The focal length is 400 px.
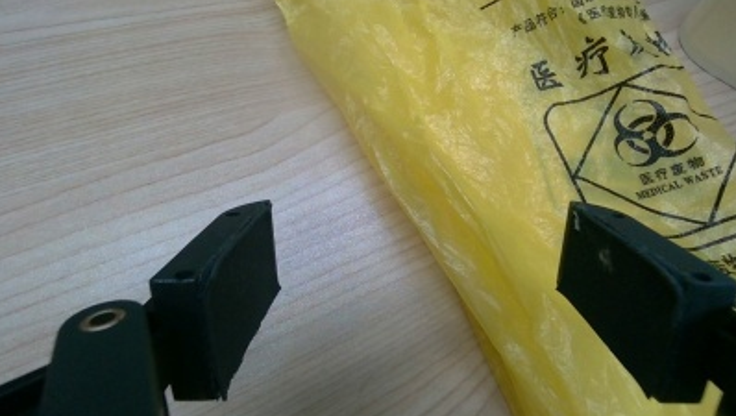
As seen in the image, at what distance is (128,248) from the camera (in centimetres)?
13.2

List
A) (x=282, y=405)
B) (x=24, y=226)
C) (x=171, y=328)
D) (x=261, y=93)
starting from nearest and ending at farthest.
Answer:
(x=171, y=328), (x=282, y=405), (x=24, y=226), (x=261, y=93)

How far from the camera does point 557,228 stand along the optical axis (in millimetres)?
140

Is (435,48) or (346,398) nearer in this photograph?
(346,398)

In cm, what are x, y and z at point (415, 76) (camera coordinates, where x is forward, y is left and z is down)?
(16.4, -1.9, -5.4)

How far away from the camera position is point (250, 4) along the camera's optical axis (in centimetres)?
18.9

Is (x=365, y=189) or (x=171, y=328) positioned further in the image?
(x=365, y=189)

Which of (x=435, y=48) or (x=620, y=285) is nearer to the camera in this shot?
(x=620, y=285)

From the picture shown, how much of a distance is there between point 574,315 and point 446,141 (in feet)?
0.240

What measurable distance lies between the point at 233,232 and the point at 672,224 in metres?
0.149

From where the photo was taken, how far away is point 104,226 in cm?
13.5

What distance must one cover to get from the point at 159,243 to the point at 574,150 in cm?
15.4

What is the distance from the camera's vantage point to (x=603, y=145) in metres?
0.155

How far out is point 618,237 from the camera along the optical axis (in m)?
0.077

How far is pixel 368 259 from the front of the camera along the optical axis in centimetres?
13.4

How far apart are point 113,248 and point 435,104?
0.410 feet

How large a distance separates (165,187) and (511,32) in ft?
0.506

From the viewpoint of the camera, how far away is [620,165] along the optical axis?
5.95 inches

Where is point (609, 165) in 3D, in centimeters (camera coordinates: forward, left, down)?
(15.1, -9.3, -1.6)

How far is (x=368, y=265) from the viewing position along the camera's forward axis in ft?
0.438

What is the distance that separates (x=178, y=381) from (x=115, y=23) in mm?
175

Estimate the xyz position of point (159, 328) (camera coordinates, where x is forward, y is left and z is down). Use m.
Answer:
(0.068, 0.035, 0.020)

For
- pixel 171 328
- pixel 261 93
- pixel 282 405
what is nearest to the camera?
pixel 171 328
